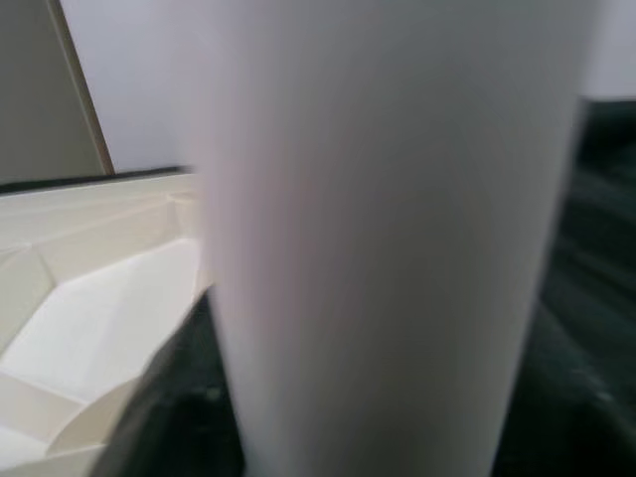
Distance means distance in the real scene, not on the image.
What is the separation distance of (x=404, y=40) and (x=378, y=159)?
0.042 feet

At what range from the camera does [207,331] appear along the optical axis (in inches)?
2.43

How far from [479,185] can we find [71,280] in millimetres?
234

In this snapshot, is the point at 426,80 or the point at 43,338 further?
the point at 43,338

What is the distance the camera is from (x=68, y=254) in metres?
0.23

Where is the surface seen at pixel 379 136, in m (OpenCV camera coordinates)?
(0.007, -0.011, 0.046)

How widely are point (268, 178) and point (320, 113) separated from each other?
0.035 ft

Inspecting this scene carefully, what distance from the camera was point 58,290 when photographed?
0.692 ft

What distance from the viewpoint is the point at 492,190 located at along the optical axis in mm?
51

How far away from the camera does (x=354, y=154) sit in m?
0.05

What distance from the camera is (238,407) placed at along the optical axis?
6.1 centimetres

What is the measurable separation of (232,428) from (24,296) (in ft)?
0.65

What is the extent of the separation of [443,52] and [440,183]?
1.5 cm

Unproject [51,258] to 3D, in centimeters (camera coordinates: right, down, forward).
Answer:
(-15.3, 1.4, 22.8)

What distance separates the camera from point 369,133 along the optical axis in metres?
0.05

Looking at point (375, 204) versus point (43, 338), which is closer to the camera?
point (375, 204)

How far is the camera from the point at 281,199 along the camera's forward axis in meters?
0.05

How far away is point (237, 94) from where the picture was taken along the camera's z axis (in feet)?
0.16

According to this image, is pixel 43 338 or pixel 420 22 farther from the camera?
pixel 43 338

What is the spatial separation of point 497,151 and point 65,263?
0.25 metres

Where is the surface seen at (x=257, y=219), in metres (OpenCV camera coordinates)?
(-0.008, -0.002, 0.054)
